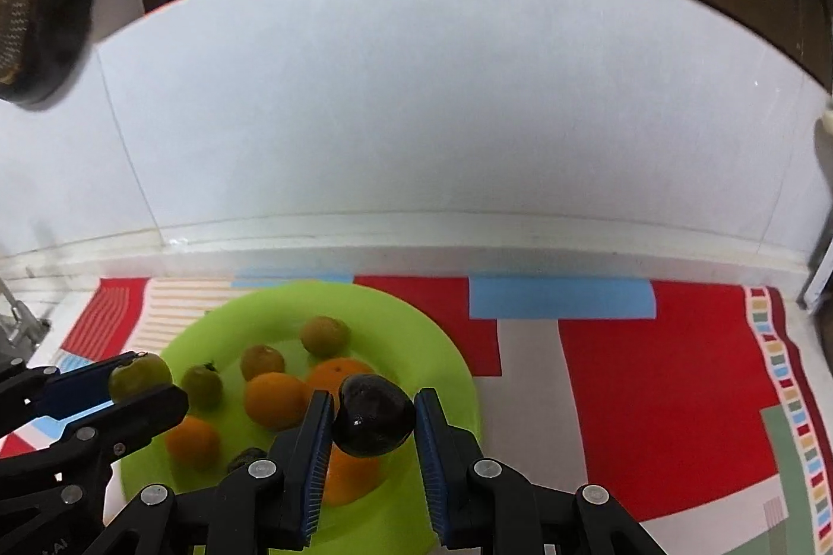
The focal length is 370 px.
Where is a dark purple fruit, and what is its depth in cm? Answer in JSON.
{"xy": [373, 416], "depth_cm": 11.0}
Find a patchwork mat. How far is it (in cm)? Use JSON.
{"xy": [665, 386], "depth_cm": 18.5}
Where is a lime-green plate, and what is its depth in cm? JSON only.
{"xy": [428, 368], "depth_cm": 20.8}
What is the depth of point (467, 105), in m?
0.20
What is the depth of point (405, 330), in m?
0.23
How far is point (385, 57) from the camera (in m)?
0.18
